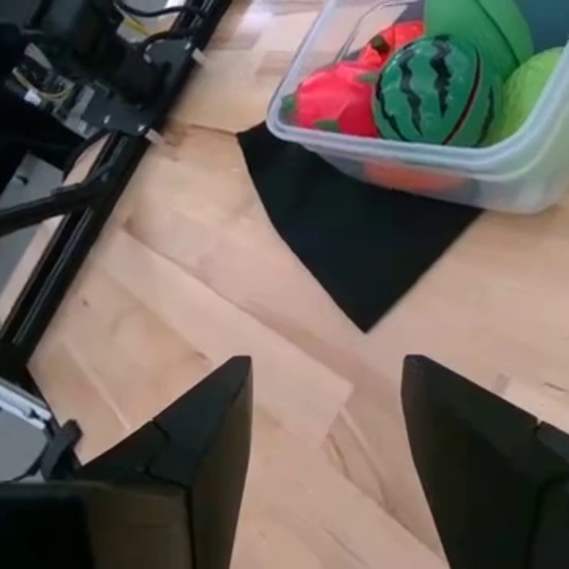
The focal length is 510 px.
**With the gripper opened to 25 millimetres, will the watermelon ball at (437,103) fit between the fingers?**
No

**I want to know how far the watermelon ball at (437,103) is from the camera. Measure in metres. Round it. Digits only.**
0.23

